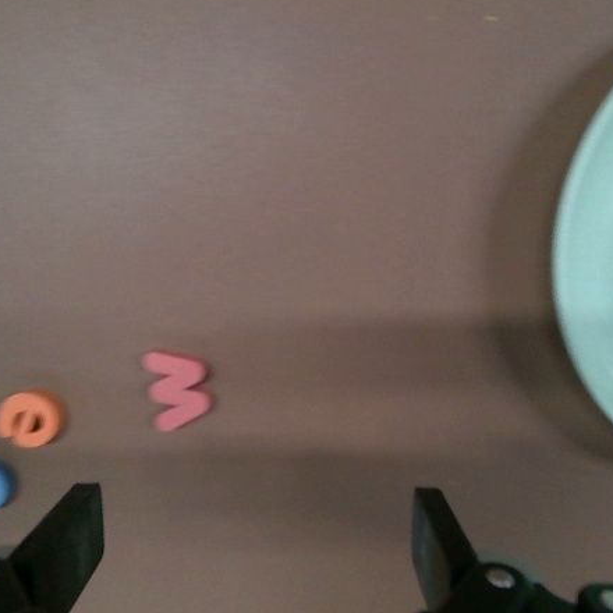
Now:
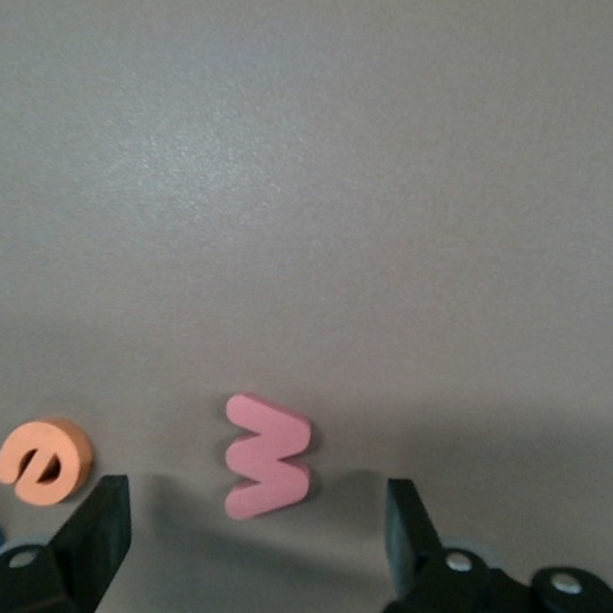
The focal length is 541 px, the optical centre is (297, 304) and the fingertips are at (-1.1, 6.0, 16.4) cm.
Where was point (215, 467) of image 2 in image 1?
[144, 401]
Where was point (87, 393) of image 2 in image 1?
[49, 367]
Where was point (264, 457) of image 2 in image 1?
[175, 389]
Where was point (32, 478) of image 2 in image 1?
[24, 431]
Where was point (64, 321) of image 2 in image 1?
[23, 320]
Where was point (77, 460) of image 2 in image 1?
[52, 414]
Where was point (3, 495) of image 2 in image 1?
[6, 445]
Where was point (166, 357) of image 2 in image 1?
[98, 334]
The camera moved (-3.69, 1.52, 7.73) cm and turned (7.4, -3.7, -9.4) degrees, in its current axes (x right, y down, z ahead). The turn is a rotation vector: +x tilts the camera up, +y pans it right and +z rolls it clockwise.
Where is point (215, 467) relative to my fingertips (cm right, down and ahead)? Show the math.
In image 1: (144, 401)
Lens distortion: small
Corrected for the turn = (144, 401) rotated by (-7.4, 3.7, 9.4) degrees = (158, 448)
Shift in x = 158 - 215 = -57 px
Pixels from centre = 158 - 297 = -139 px
Depth = (focal length × move right - pixels from centre × move ahead) / shift = (541 × (-3.69) - (-139) × 7.73) / (-57) = (-1996.29 - (-1074.47)) / (-57) = -921.82 / (-57) = 16.2 cm
Right of the camera = (x - centre x) × depth / focal length = (215 - 297) × 16.2 / 541 = -2.5 cm
Down from the camera = (y - centre y) × depth / focal length = (467 - 304) × 16.2 / 541 = 4.9 cm
Offset = (right, down, depth) - fingertips = (-2.5, 4.9, 16.2) - (-1.1, 6.0, 16.4) = (-1.4, -1.1, -0.2) cm
Would closing now pinch that exact spot? maybe
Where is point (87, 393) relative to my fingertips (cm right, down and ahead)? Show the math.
In image 1: (49, 367)
Lens distortion: small, but there's too little parallax to triangulate reliably
Depth ≈ 16.9 cm
Right of the camera = (x - centre x) × depth / focal length = (87 - 297) × 16.9 / 541 = -6.6 cm
Down from the camera = (y - centre y) × depth / focal length = (393 - 304) × 16.9 / 541 = 2.8 cm
Offset = (right, down, depth) - fingertips = (-6.6, 2.8, 16.9) - (-1.1, 6.0, 16.4) = (-5.5, -3.2, 0.5) cm
Would closing now pinch that exact spot? no
